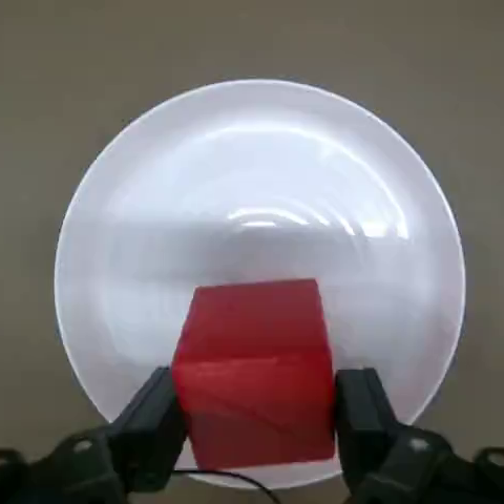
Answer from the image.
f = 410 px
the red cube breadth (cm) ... 4.5
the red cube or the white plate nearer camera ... red cube
